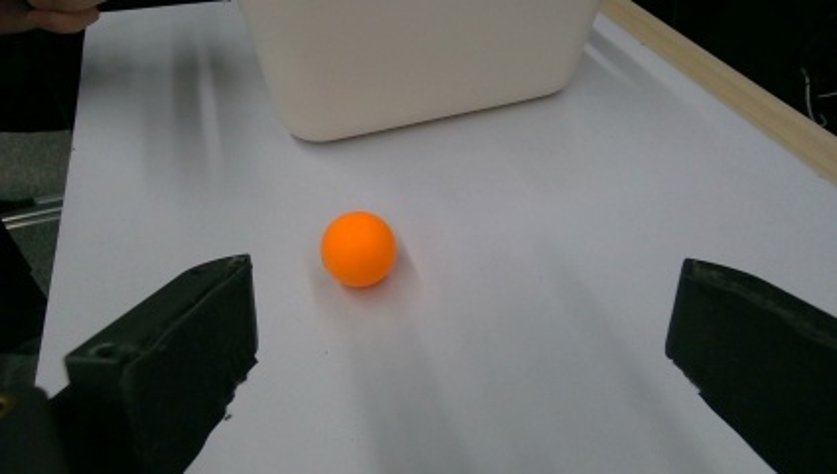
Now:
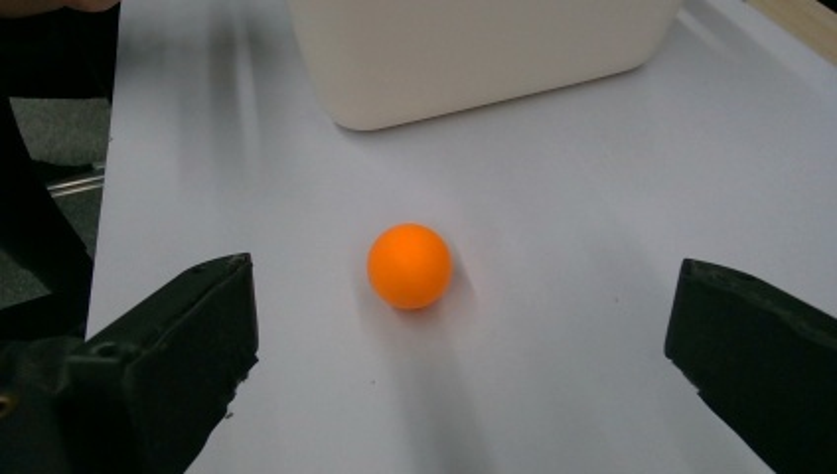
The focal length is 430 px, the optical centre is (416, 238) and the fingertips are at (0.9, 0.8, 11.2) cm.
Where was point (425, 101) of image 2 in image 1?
[373, 115]
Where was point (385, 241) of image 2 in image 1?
[338, 227]
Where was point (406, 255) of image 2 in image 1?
[356, 238]
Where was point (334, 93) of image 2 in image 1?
[291, 105]
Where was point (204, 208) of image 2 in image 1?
[168, 210]
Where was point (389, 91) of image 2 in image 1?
[341, 104]
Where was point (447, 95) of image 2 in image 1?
[393, 110]
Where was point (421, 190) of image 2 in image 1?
[371, 192]
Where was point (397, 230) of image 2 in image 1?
[348, 216]
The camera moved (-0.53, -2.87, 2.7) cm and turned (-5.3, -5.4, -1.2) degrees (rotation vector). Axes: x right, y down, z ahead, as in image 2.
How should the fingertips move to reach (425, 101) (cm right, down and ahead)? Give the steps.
Same point in image 1: (373, 115)
Lens distortion: small
With the camera's turn undone = (373, 115) rotated by (5.3, 5.4, 1.2) degrees = (416, 71)
Disparity in y = 71 - 101 = -30 px
Pixels from centre = 71 - 238 = -167 px
Depth = (focal length * move down - pixels from centre * move ahead) / disparity = (430 * (-2.87) - (-167) * 2.7) / (-30) = (-1234.1 - (-450.9)) / (-30) = -783.2 / (-30) = 26.1 cm
Right of the camera = (x - centre x) * depth / focal length = (425 - 416) * 26.1 / 430 = 0.5 cm
Down from the camera = (y - centre y) * depth / focal length = (101 - 238) * 26.1 / 430 = -8.3 cm
Offset = (right, down, depth) - fingertips = (0.5, -8.3, 26.1) - (0.9, 0.8, 11.2) = (-0.4, -9.1, 14.9) cm
If I closed now, would that point be between the fingertips? no
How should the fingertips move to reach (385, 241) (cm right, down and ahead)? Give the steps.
Same point in image 1: (338, 227)
Lens distortion: small
With the camera's turn undone = (338, 227) rotated by (5.3, 5.4, 1.2) degrees = (380, 186)
Disparity in y = 186 - 241 = -55 px
Pixels from centre = 186 - 238 = -52 px
Depth = (focal length * move down - pixels from centre * move ahead) / disparity = (430 * (-2.87) - (-52) * 2.7) / (-55) = (-1234.1 - (-140.4)) / (-55) = -1093.7 / (-55) = 19.9 cm
Right of the camera = (x - centre x) * depth / focal length = (385 - 416) * 19.9 / 430 = -1.4 cm
Down from the camera = (y - centre y) * depth / focal length = (241 - 238) * 19.9 / 430 = 0.1 cm
Offset = (right, down, depth) - fingertips = (-1.4, 0.1, 19.9) - (0.9, 0.8, 11.2) = (-2.3, -0.7, 8.7) cm
If I closed now, would that point be between the fingertips? no
